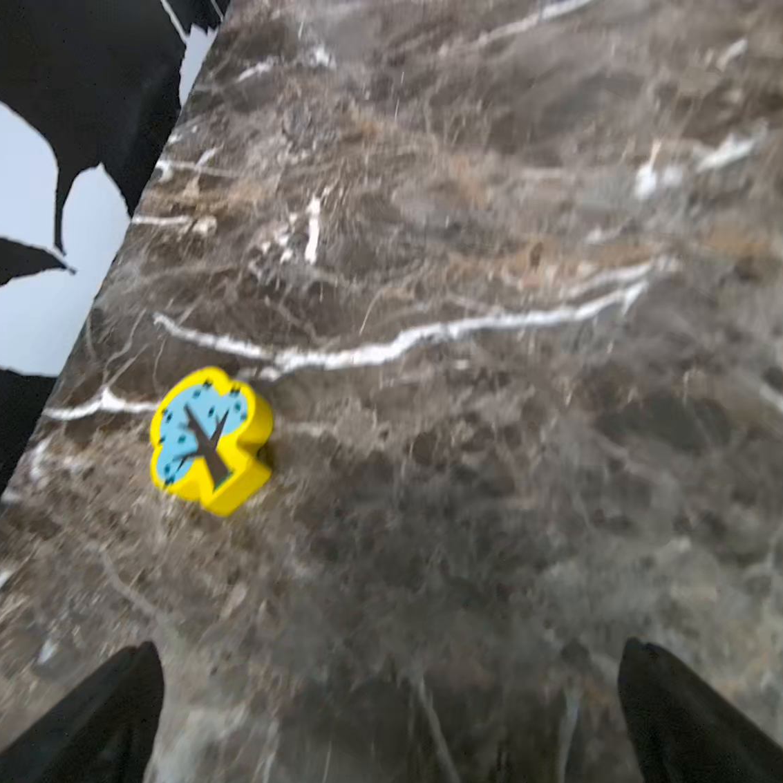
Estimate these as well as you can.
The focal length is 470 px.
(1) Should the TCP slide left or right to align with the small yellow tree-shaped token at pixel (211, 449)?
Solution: left
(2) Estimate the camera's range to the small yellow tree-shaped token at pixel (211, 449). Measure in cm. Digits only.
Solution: 18.0
